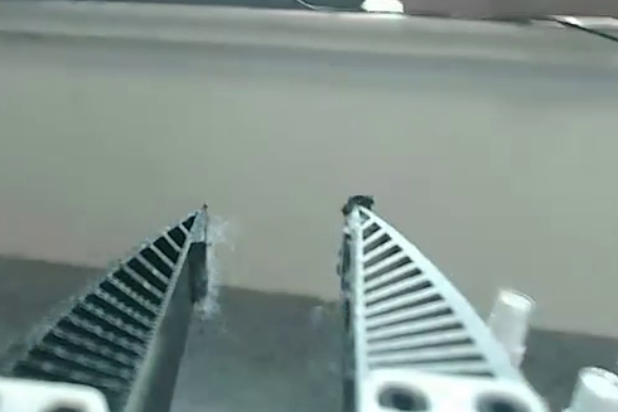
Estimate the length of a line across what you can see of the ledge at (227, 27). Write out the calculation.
Physical size: about 3.3 cm
Edges: (227, 45), (229, 8)
Size in pixels = sqrt((229 - 227)^2 + (45 - 8)^2) = 37 px
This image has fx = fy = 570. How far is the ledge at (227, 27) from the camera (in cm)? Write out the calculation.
Distance from the camera = focal length * physical size / size in pixels = 570 * 3.3 / 37 = 50.8 cm
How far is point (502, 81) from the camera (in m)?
0.47
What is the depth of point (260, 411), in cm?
38.2
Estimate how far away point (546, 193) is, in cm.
48.8
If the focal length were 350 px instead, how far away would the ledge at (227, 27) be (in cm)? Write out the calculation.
Distance from the camera = focal length * physical size / size in pixels = 350 * 3.3 / 37 = 31.2 cm
